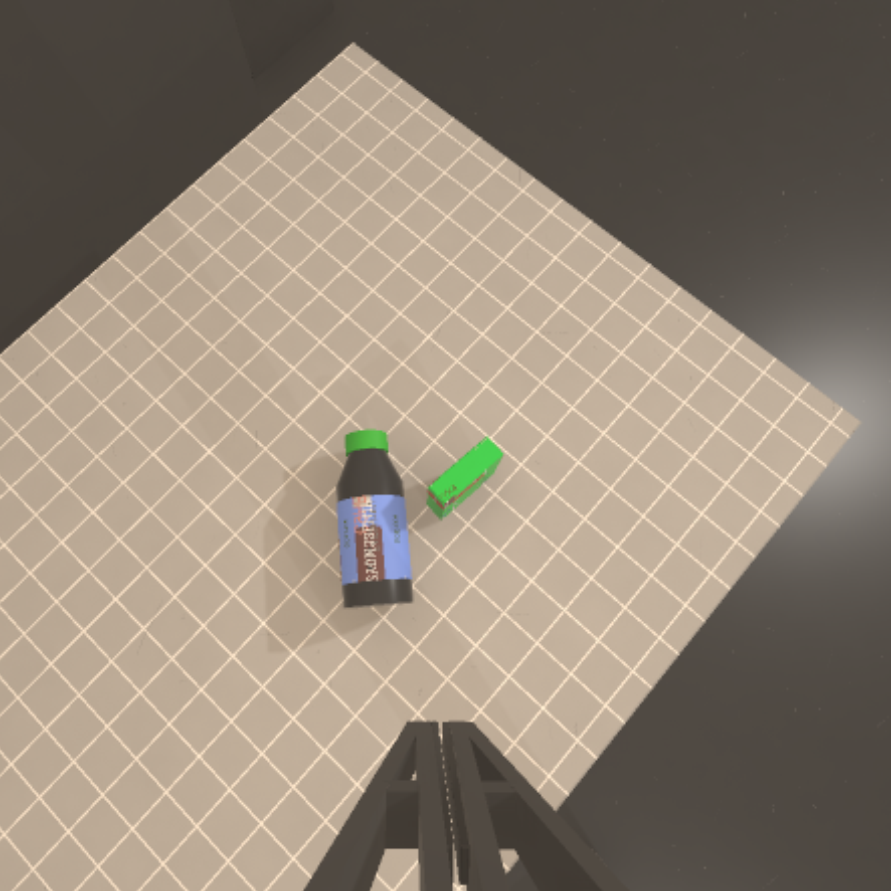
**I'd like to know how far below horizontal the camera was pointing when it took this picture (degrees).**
75

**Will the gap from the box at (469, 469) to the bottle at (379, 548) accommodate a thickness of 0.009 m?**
yes

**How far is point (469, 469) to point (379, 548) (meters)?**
0.077

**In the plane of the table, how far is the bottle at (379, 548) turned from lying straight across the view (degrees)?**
84

